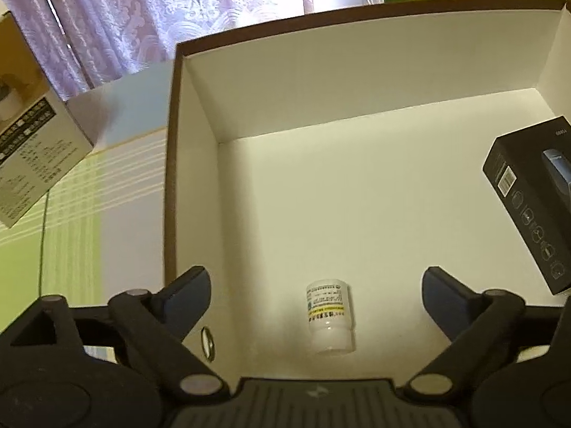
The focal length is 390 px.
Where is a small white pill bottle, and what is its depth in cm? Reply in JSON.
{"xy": [327, 298], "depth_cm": 24.4}
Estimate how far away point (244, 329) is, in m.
0.257
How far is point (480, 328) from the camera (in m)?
0.078
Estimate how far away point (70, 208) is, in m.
0.329
